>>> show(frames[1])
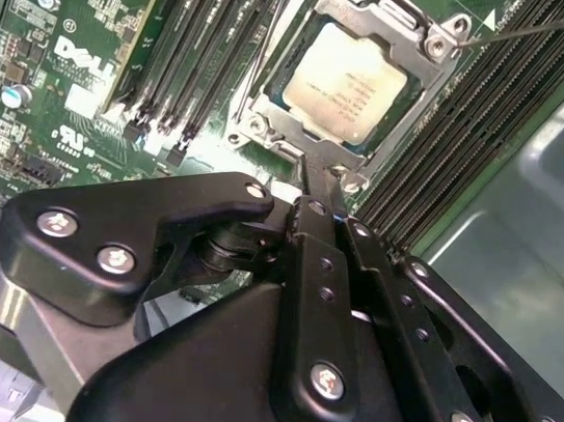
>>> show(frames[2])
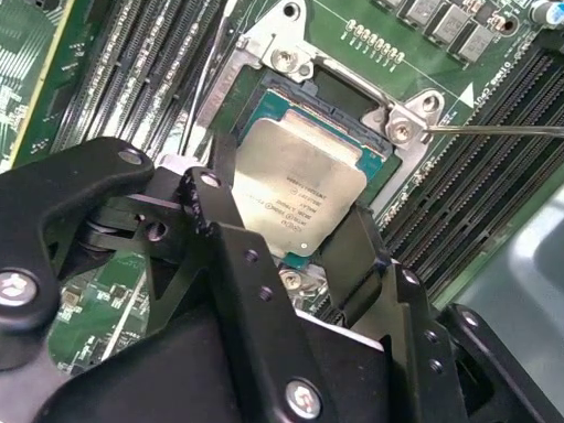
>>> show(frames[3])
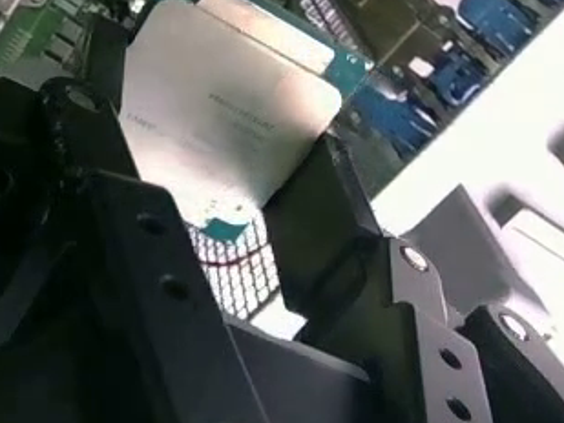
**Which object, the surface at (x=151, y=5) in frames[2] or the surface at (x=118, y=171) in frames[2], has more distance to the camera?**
The surface at (x=151, y=5) in frames[2].

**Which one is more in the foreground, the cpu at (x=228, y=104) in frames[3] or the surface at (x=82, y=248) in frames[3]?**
The surface at (x=82, y=248) in frames[3].

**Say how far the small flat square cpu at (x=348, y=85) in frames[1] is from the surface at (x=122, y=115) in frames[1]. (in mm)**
96 millimeters.

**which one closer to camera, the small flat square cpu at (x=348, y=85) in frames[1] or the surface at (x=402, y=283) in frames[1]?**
The surface at (x=402, y=283) in frames[1].

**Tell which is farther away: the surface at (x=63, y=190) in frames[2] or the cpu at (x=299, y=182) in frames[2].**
The cpu at (x=299, y=182) in frames[2].

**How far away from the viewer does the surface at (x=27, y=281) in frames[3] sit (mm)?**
93 millimeters.

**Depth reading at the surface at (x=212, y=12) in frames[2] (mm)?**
135 millimeters.

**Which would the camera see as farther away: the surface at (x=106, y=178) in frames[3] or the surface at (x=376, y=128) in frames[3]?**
The surface at (x=376, y=128) in frames[3].

